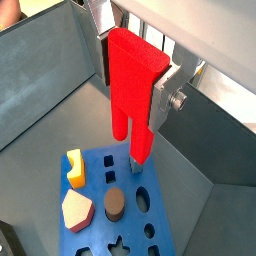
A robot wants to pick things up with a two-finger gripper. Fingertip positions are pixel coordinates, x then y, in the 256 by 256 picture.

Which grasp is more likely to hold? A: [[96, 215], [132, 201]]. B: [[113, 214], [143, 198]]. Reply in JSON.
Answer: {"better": "A", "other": "finger_hits_object"}

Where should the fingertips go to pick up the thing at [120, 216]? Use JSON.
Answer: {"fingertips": [[100, 208], [129, 203]]}

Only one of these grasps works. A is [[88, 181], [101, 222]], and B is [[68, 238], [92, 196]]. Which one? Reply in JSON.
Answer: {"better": "B", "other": "slips"}

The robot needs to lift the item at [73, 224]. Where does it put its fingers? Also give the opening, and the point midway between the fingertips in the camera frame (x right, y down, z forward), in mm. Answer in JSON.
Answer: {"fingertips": [[64, 234], [92, 195]], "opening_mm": 75, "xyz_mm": [-94, 132, 319]}

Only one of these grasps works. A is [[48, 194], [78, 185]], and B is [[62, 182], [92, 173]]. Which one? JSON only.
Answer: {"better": "B", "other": "finger_hits_object"}

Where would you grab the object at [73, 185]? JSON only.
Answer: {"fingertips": [[62, 177], [93, 164]]}

